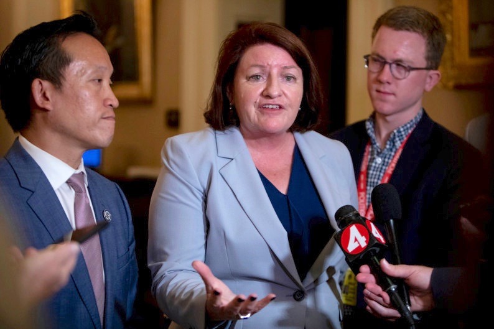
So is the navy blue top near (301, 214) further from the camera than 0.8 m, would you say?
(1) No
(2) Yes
2
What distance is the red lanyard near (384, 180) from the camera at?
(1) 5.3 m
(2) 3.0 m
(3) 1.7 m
3
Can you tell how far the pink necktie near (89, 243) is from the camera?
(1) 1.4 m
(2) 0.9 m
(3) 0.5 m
1
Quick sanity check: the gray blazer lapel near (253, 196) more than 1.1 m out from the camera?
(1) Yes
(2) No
1
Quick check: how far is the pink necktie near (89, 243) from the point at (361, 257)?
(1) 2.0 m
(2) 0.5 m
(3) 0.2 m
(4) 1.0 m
2
